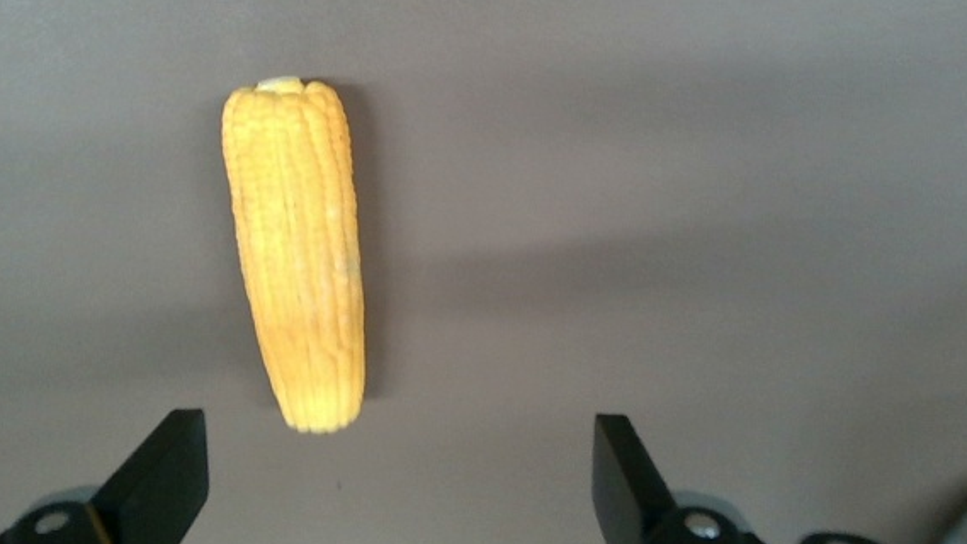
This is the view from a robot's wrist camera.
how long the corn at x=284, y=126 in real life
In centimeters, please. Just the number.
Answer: 15.3
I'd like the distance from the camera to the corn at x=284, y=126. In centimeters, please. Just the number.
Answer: 24.7
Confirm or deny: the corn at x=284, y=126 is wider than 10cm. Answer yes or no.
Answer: No.
